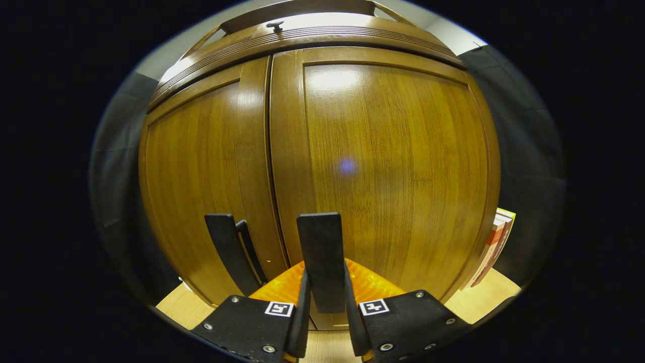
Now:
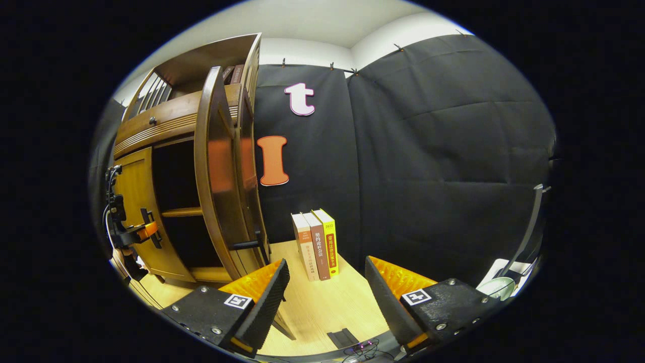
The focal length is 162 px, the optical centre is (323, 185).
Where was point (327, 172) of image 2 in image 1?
hidden
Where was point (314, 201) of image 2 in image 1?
hidden
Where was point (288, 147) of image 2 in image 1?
hidden
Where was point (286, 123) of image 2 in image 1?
hidden
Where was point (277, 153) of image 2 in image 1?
hidden
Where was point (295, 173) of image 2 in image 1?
hidden
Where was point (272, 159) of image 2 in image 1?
hidden
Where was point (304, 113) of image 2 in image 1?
hidden
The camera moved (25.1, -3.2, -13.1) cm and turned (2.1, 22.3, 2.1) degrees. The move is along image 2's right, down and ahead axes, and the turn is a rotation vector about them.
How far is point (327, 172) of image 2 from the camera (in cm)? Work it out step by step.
Match in image 1: hidden, so can't triangulate
Depth by eye: about 73.8 cm
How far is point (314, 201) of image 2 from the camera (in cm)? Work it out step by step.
Match in image 1: hidden, so can't triangulate
Depth by eye: about 72.5 cm
